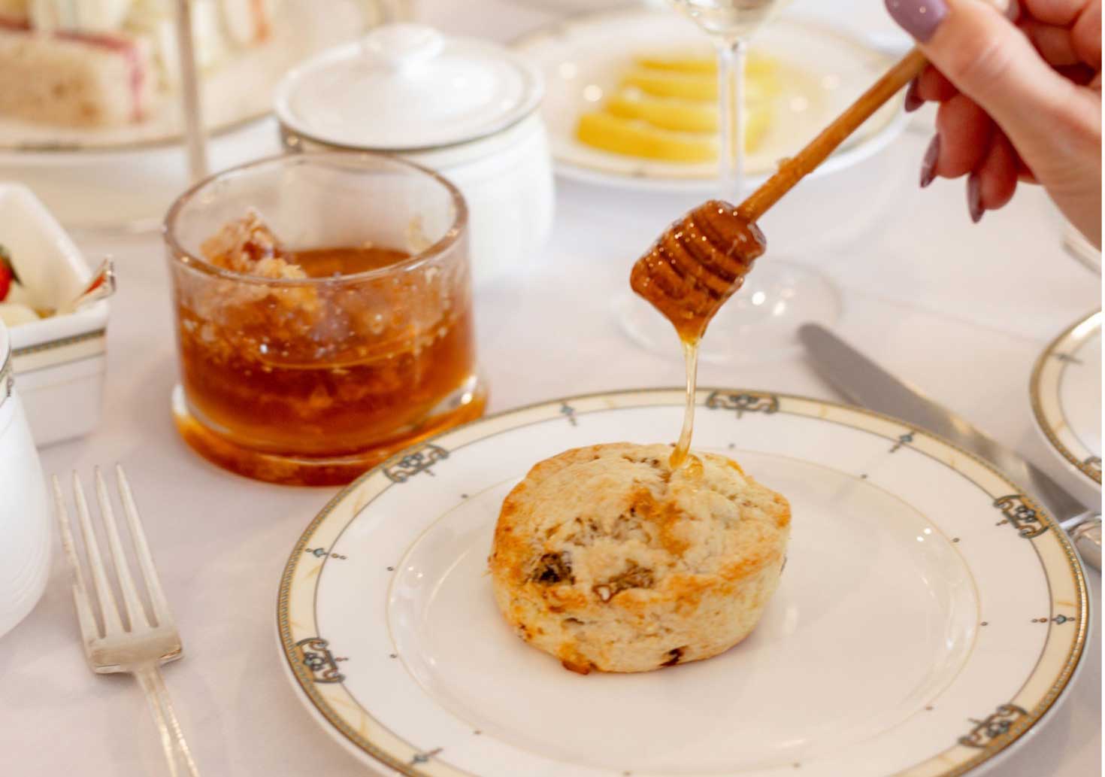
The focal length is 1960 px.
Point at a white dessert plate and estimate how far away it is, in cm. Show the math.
Location: (640, 32)
Endpoints: (547, 85), (898, 98)
Apparent size = sqrt((898 - 547)**2 + (98 - 85)**2) = 351 px
Real size ~ 13.5 cm
Depth = focal length * real size / apparent size = 1960 * 13.5 / 351 = 75.4 cm
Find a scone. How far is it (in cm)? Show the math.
Location: (637, 556)
Endpoints: (491, 567), (785, 547)
Apparent size = sqrt((785 - 491)**2 + (567 - 547)**2) = 295 px
Real size ~ 7.1 cm
Depth = focal length * real size / apparent size = 1960 * 7.1 / 295 = 47.2 cm
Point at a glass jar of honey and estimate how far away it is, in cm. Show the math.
Location: (321, 313)
Endpoints: (277, 482), (364, 153)
Apparent size = sqrt((364 - 277)**2 + (482 - 153)**2) = 340 px
Real size ~ 9.5 cm
Depth = focal length * real size / apparent size = 1960 * 9.5 / 340 = 54.8 cm
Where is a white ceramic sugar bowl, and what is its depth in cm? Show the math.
Location: (437, 126)
Endpoints: (316, 58), (552, 197)
Apparent size = sqrt((552 - 316)**2 + (197 - 58)**2) = 274 px
Real size ~ 8.5 cm
Depth = focal length * real size / apparent size = 1960 * 8.5 / 274 = 60.8 cm
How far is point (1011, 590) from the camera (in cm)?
47.3
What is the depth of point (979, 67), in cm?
45.0
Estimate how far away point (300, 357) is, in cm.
53.4
